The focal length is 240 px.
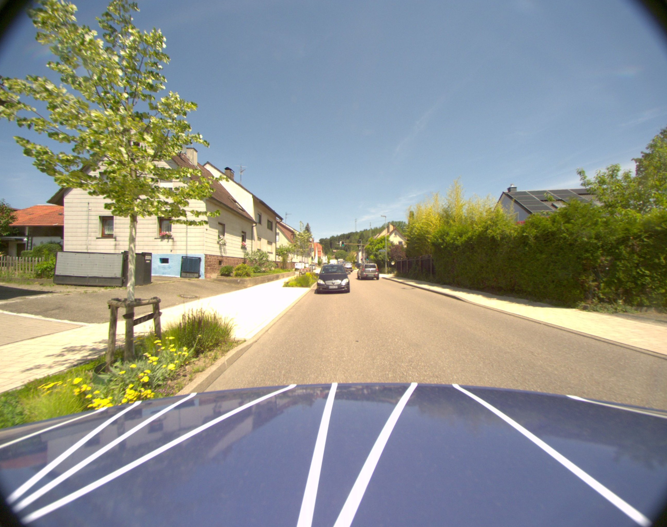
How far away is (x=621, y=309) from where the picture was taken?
601 centimetres

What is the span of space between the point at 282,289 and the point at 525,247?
1256cm

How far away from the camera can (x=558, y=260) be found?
7.05 metres

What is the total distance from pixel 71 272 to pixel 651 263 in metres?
18.6

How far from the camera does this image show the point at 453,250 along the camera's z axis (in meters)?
13.0

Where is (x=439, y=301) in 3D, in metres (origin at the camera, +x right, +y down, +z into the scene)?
(4.54, 1.63, 9.97)

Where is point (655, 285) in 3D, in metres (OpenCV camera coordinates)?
(7.94, 0.53, 5.73)

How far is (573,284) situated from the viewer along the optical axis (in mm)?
6587

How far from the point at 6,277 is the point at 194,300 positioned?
7819mm

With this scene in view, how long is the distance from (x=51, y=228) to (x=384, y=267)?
114 ft

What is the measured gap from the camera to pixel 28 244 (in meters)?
22.4

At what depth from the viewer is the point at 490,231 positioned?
10013 millimetres

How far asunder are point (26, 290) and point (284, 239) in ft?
108

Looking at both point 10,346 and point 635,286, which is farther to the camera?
point 635,286

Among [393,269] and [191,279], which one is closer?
[191,279]

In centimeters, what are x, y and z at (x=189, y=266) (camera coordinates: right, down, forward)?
(-892, 17, 1459)

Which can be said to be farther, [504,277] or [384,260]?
[384,260]

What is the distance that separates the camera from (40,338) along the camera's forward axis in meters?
4.78

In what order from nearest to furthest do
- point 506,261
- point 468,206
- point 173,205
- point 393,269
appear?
point 173,205
point 506,261
point 468,206
point 393,269

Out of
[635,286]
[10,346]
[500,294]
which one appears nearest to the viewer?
[10,346]

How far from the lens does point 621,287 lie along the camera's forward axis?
5.96 meters

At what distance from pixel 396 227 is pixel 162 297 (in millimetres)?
56717

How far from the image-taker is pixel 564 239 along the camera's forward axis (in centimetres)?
686
